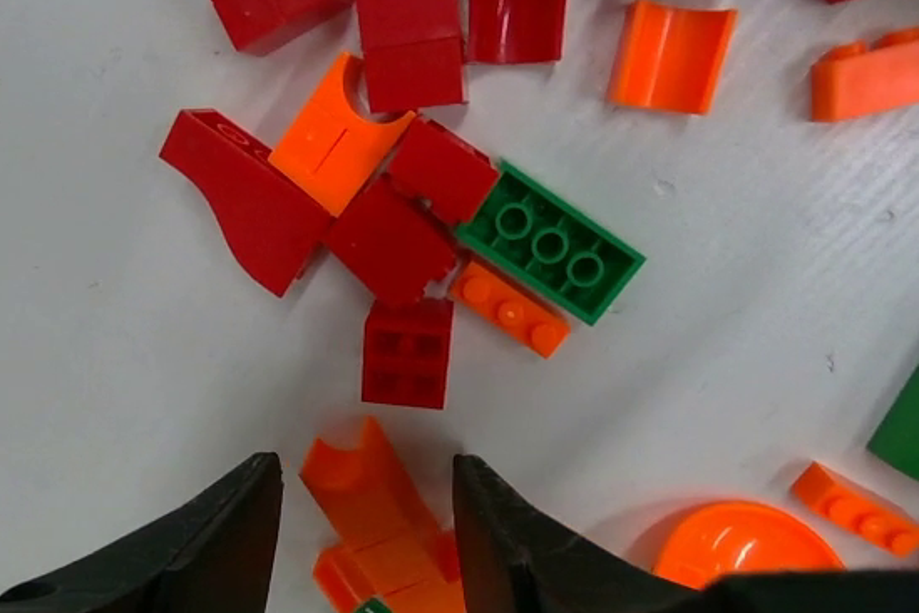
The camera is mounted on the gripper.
If the robot's leftward approach in the camera view was meant to end in line with the orange brick near (827, 494), which error did it make, overshot or stopped short?
Overshot.

Rotate the picture 270 degrees clockwise. Does the bright orange lego near (672, 52) end up below or above the orange brick near (827, 494)?
Below.

Which of the bright orange lego near (672, 52) or the small dark red lego near (407, 340) does not have the other one to its left, from the camera's view?
The small dark red lego.

If detections are sorted by top-left-origin y in descending order, which comes first, the bright orange lego near (672, 52) or the small dark red lego near (407, 340)?
The small dark red lego.

